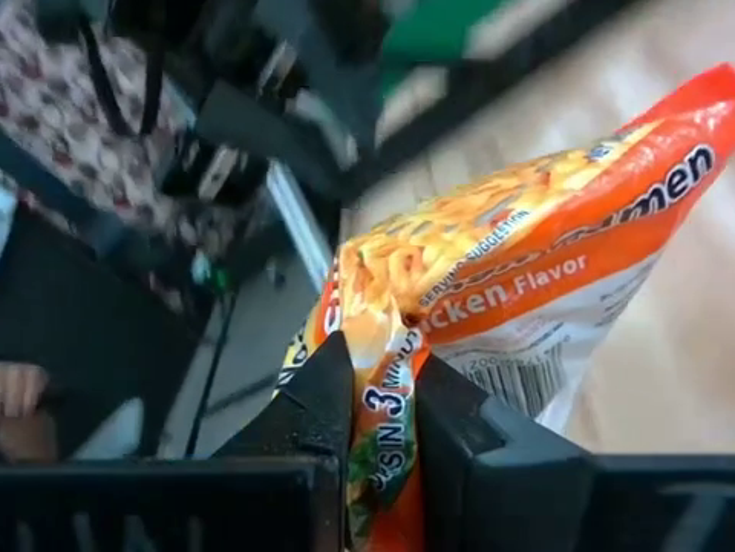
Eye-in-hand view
**Question:** Say which is nearer to the lens: the surface at <699, 276> or the packet at pixel <535, 262>.
**Answer:** the packet at pixel <535, 262>

**Question:** Say which is nearer to the lens: the surface at <611, 85> or the surface at <421, 511>.
**Answer:** the surface at <421, 511>

**Question:** Say which is nearer to the lens: the surface at <683, 198> or the surface at <672, 354>.
**Answer:** the surface at <683, 198>

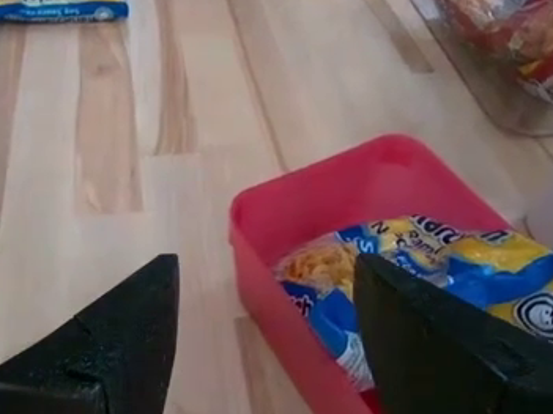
**Question:** Say which is nearer to the lens: the surface at <76, 246> or the surface at <363, 263>.
**Answer:** the surface at <363, 263>

**Question:** Say which is nearer to the lens: the surface at <89, 214> or the surface at <459, 5>.
**Answer:** the surface at <89, 214>

**Question:** Say which is nearer to the lens: the surface at <153, 22> or the surface at <489, 364>.
**Answer:** the surface at <489, 364>

